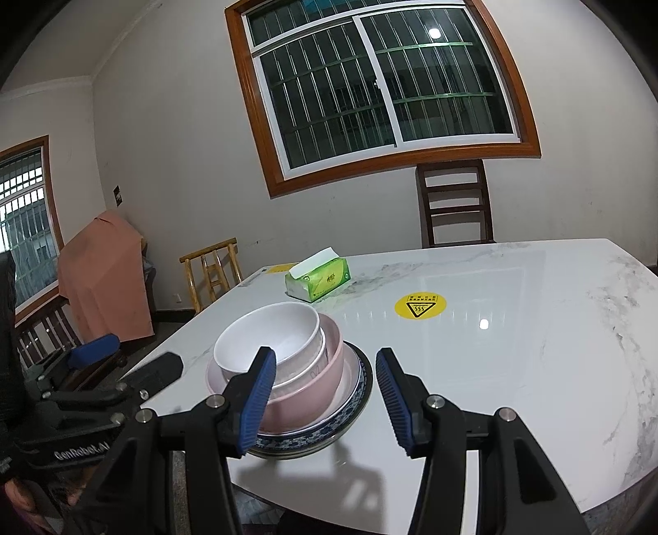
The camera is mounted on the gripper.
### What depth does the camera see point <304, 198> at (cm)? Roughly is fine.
134 centimeters

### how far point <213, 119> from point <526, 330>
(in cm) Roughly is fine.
182 centimeters

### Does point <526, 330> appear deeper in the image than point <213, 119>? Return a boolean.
false

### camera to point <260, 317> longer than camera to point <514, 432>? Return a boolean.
true

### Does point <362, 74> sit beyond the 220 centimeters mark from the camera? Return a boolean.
false

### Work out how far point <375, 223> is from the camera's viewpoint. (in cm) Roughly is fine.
127 centimeters

